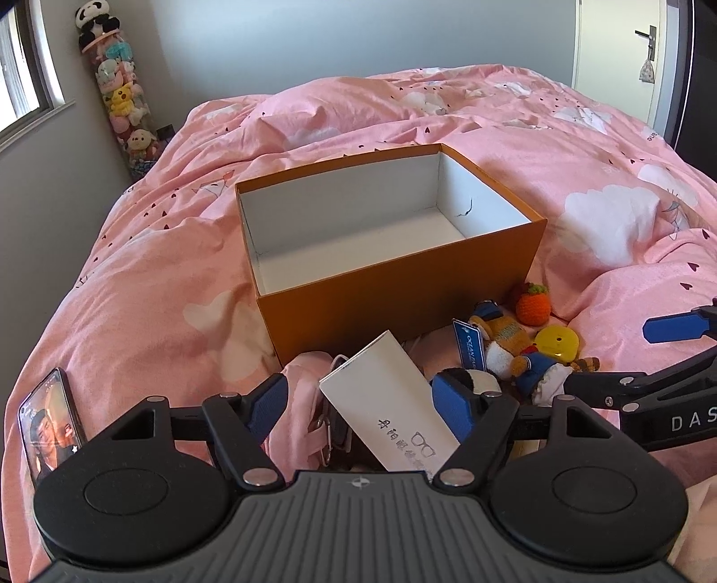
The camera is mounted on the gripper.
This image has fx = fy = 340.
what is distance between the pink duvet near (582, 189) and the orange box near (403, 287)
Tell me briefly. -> approx 29 centimeters
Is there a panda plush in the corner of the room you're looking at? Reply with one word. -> Yes
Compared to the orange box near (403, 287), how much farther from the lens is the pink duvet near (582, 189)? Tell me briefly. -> Close to 6 centimeters.
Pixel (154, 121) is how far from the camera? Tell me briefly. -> Maybe 165 centimeters.
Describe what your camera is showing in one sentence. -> My black gripper is over a bed with rumpled pink bedding, on which lie an open box with a white inside, a smaller white box, some small plush toys and a phone.
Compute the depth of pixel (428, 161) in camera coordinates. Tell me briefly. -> Roughly 45 centimeters.
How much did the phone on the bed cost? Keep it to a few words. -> I can't tell from a photo.
